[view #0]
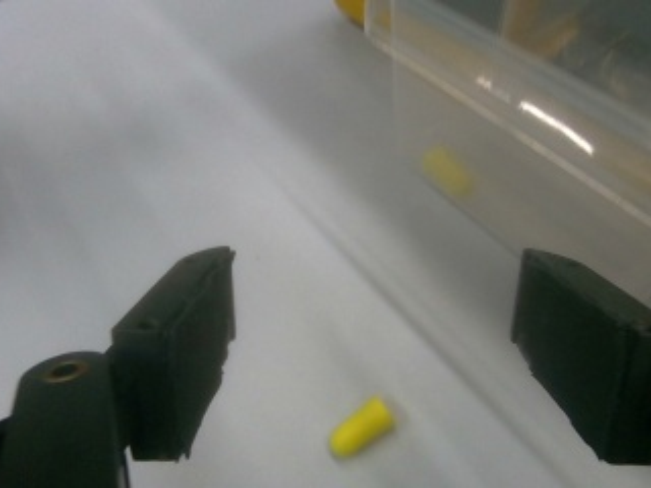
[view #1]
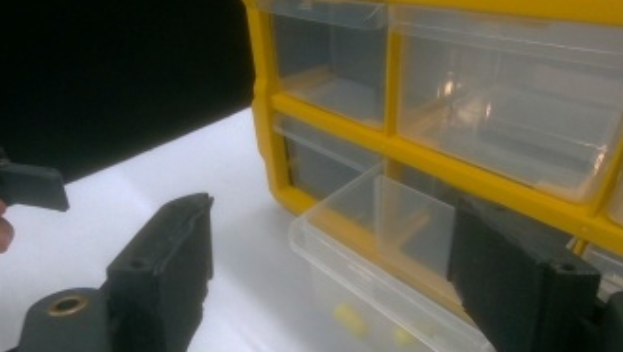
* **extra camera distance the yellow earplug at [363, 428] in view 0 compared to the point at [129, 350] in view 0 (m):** 0.09
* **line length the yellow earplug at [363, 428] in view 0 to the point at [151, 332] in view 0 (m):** 0.11
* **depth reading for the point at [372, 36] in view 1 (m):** 0.26
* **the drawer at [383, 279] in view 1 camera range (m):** 0.19
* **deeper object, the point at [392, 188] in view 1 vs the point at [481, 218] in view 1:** point at [392, 188] in view 1
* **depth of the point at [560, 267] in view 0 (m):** 0.09
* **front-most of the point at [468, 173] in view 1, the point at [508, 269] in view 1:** point at [508, 269] in view 1
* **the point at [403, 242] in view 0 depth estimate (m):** 0.21
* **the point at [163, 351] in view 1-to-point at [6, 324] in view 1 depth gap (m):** 0.24
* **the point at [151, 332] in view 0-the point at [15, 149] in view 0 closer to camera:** point at [151, 332] in view 0
